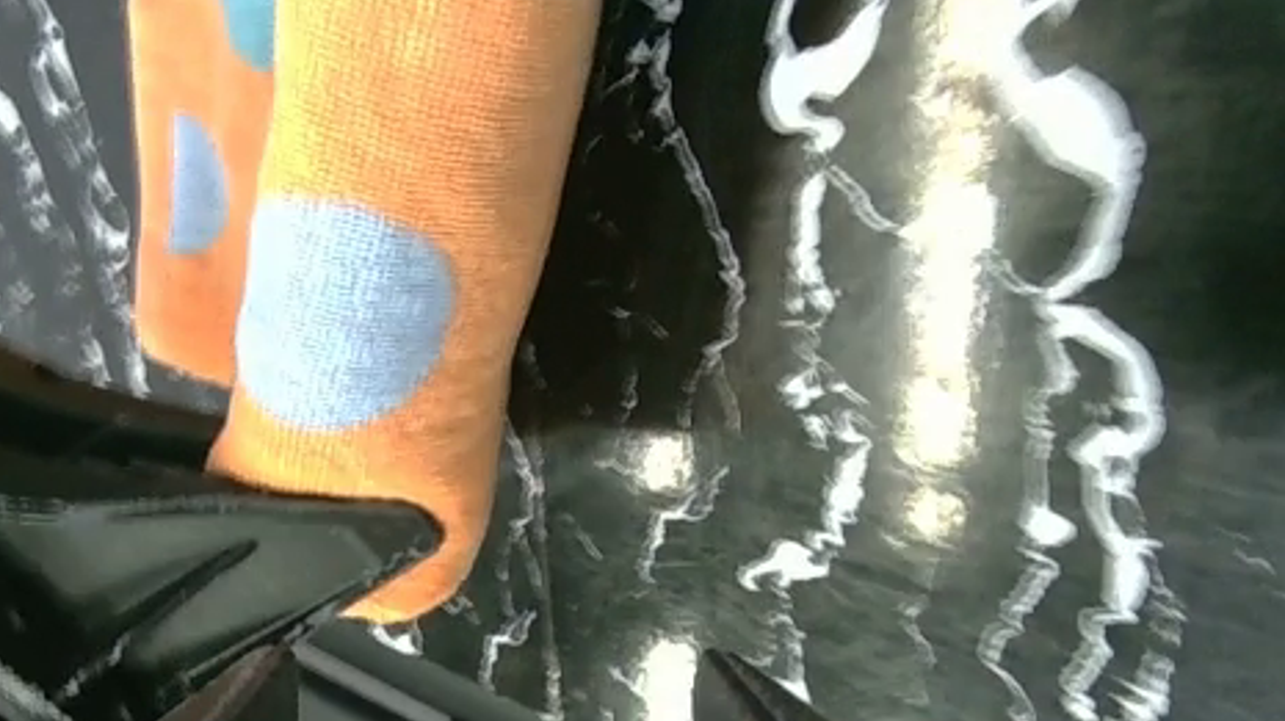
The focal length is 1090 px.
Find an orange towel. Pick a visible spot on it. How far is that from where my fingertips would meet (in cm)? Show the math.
Where the fingertips would meet: pixel (492, 667), depth ≈ 14.9 cm
Orange towel: pixel (435, 23), depth ≈ 15.6 cm
Ahead = object depth - fingertip depth = 15.6 - 14.9 = 0.7 cm
Right of the fingertips ≈ -0.8 cm
Down from the fingertips ≈ -9.2 cm
Straight-line distance = √(ahead² + right² + down²) = √(0.7² + (-0.8)² + (-9.2)²) = 9.3 cm
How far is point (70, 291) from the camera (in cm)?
43.8
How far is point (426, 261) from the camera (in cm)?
17.7
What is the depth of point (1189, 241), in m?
0.164
